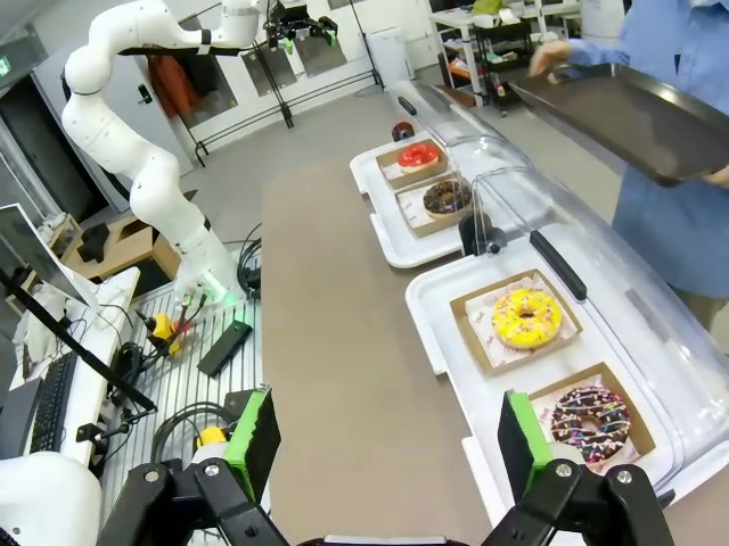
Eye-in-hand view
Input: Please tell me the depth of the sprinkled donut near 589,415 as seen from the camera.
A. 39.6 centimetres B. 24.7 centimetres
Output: A
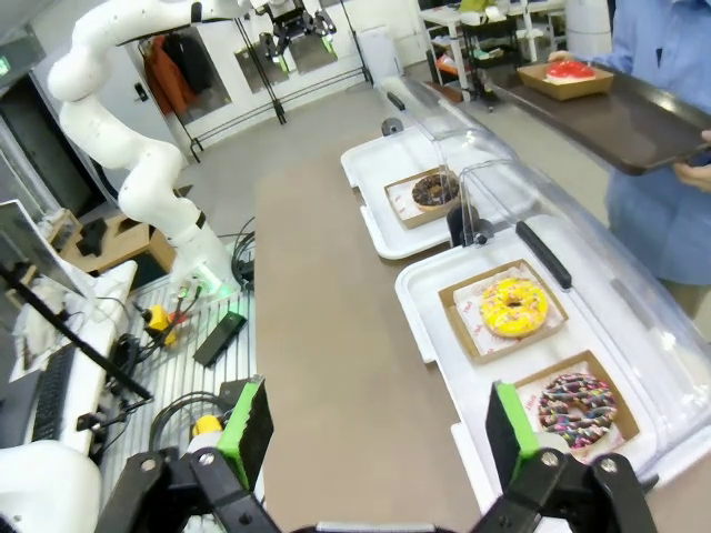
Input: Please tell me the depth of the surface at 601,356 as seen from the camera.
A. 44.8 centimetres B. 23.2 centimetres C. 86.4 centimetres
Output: A
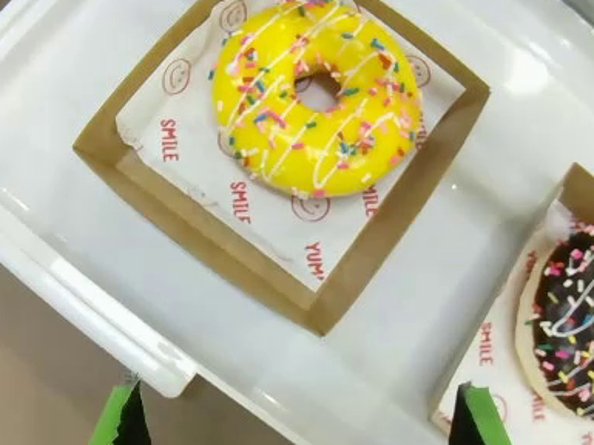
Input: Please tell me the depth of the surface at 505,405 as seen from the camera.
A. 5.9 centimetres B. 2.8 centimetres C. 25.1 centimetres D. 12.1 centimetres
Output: C
